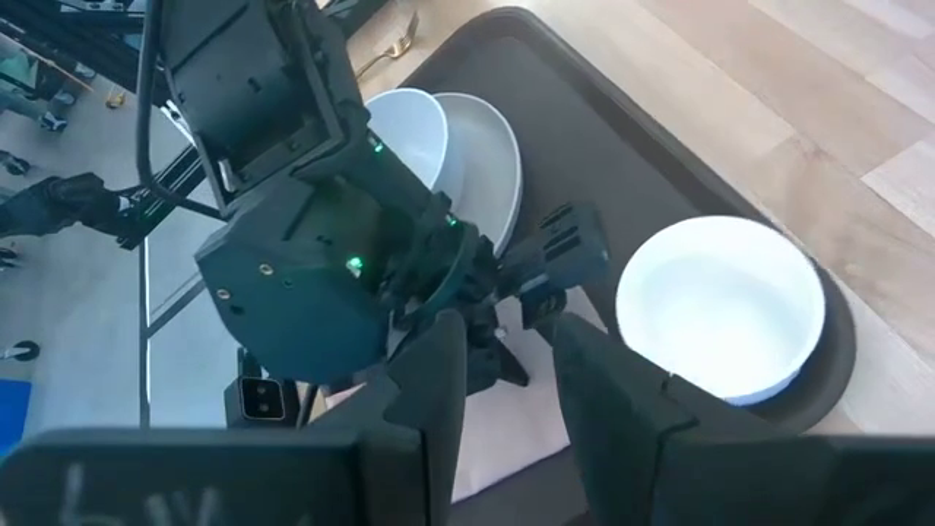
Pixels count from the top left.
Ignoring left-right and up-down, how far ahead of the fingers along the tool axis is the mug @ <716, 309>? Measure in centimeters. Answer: About 15.3 cm along the axis.
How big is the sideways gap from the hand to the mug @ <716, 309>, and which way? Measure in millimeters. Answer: That's 134 mm to the right.
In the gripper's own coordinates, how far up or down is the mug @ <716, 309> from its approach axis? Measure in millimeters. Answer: It's 66 mm down in the gripper's frame.
